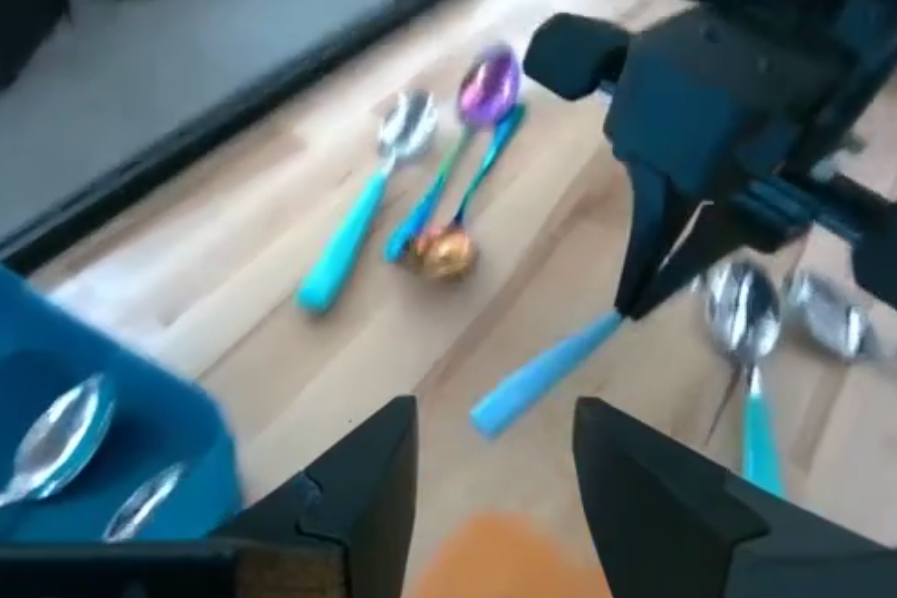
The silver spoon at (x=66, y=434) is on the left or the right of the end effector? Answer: Left
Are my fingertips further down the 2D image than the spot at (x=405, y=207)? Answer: Yes
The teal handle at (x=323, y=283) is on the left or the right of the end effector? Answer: Left
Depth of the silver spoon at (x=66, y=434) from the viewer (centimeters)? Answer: 26.6 cm
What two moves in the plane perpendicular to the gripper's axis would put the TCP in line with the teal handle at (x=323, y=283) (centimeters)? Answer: Left by 7.7 cm; down by 3.7 cm
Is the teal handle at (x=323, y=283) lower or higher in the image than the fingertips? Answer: Higher
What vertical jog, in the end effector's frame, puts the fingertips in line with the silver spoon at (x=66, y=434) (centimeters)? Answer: Down by 8.5 cm
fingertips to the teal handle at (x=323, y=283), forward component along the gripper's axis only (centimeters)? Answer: 21.4 cm
